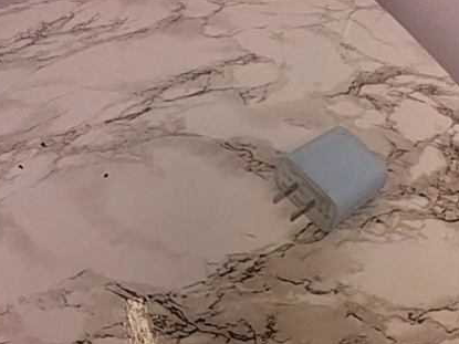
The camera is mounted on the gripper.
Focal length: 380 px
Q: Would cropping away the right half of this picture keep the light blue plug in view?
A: no
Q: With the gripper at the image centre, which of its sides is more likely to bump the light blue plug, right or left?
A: right
